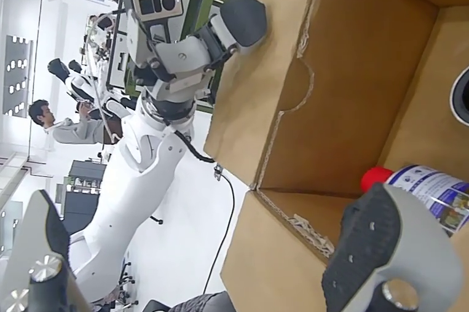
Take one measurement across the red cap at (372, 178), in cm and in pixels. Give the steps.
True size ≈ 3.2 cm
Edge pixels: (360, 185), (388, 169)
Size in the image = √((388 − 360)² + (185 − 169)²) = 32 px
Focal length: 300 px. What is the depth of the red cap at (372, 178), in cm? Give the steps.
Distance from the camera = focal length × true size / size in the image = 300 × 3.2 / 32 = 30.0 cm
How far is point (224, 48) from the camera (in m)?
0.31
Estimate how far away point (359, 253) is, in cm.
8.2
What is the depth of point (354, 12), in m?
0.27
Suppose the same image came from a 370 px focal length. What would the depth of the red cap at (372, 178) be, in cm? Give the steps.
Distance from the camera = focal length × true size / size in the image = 370 × 3.2 / 32 = 37.0 cm
